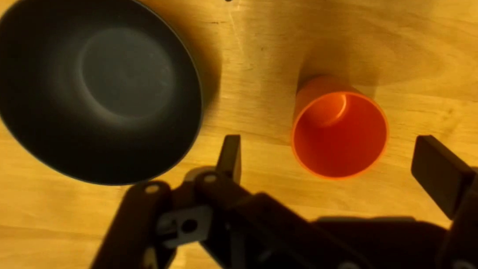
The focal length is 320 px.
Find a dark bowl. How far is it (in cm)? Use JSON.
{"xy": [94, 85], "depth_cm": 32.6}
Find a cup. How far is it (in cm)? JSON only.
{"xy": [340, 125], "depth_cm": 33.1}
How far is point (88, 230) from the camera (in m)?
0.404
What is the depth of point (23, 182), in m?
0.377
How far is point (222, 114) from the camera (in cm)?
34.4
